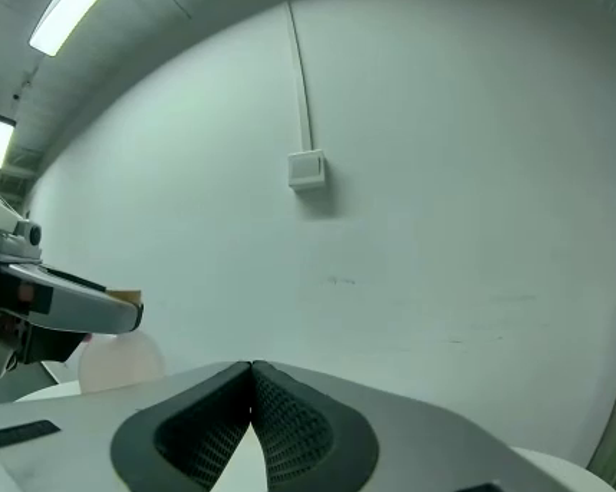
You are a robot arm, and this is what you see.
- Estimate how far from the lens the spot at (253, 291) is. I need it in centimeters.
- Depth: 56.5 centimeters.
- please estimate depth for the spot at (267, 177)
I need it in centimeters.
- Depth: 59.5 centimeters.
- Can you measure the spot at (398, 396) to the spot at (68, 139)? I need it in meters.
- 2.874 meters or so.
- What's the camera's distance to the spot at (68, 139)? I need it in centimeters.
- It's 114.7 centimeters away.
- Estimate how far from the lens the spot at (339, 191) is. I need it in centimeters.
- 54.8 centimeters.
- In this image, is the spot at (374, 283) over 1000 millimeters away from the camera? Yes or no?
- no
